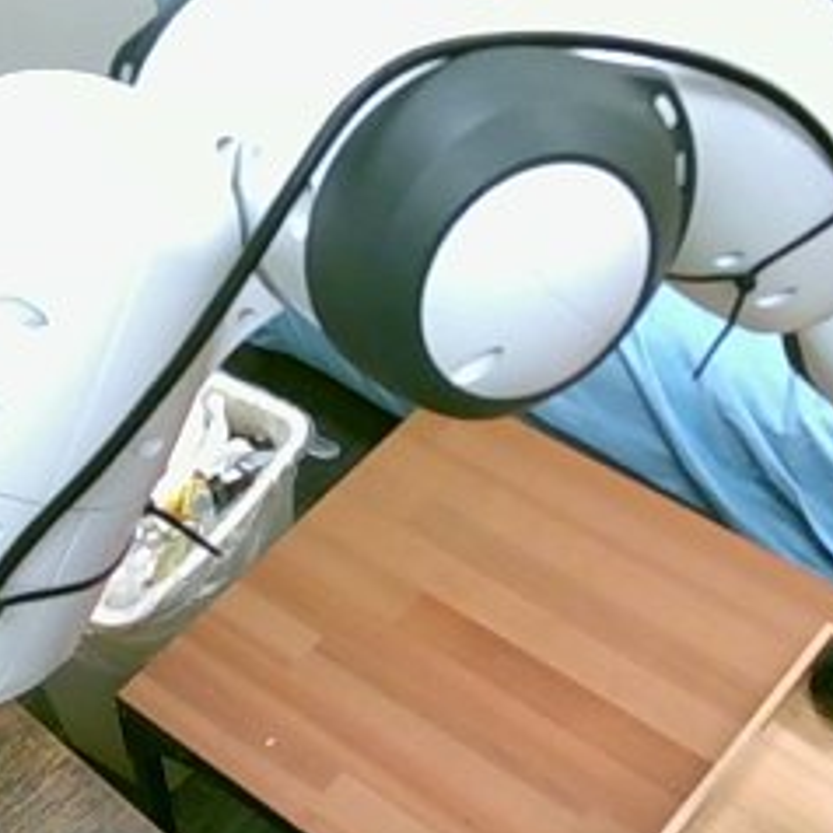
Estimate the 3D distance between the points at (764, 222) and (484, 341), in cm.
15.2
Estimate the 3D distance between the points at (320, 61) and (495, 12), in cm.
5.7
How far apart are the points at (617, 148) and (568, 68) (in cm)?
2.9
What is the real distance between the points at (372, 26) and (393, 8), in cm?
1.0
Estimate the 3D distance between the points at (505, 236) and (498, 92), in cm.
3.9
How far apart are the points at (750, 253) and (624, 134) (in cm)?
13.0
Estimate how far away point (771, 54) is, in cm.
43.9
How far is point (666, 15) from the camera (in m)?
0.426
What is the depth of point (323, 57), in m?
0.401
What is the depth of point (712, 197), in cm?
46.5
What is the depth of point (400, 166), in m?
0.364
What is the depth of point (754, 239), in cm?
48.2
